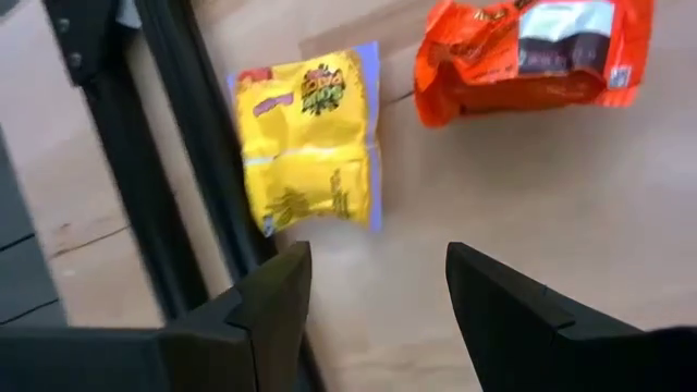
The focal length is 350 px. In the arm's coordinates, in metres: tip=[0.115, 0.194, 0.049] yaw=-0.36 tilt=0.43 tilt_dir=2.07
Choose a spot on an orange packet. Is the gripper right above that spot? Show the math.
Orange packet: at (527, 49)
Where the gripper would land: (414, 230)
Error right in the picture: about 0.043 m
Error up in the picture: about 0.070 m
Picture right, in the arm's axes = (cos(yaw), sin(yaw)) = (cos(-0.36), sin(-0.36)) = (0.936, -0.352)
Picture up, in the arm's axes = (-sin(yaw), cos(yaw)) = (0.352, 0.936)
Move = error right * picture right + error up * picture up = 0.043 * (0.936, -0.352) + 0.070 * (0.352, 0.936) = (0.065, 0.050) m
Goal = tip + move = (0.115, 0.194) + (0.065, 0.050) = (0.180, 0.244) m
Length of the move = sqrt(0.065^2 + 0.050^2) = 0.082 m
Lined up (within 0.02 m)? 0.082 >= 0.02, so no
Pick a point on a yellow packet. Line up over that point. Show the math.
Yellow packet: at (310, 137)
Where the gripper would land: (414, 230)
Error right in the picture: about -0.048 m
Error up in the picture: about 0.044 m
Picture right, in the arm's axes = (cos(yaw), sin(yaw)) = (cos(-0.36), sin(-0.36)) = (0.936, -0.352)
Picture up, in the arm's axes = (-sin(yaw), cos(yaw)) = (0.352, 0.936)
Move = error right * picture right + error up * picture up = -0.048 * (0.936, -0.352) + 0.044 * (0.352, 0.936) = (-0.029, 0.058) m
Goal = tip + move = (0.115, 0.194) + (-0.029, 0.058) = (0.086, 0.252) m
Length of the move = sqrt((-0.029)^2 + 0.058^2) = 0.065 m
Already lined up (within 0.02 m)? 0.065 >= 0.02, so no
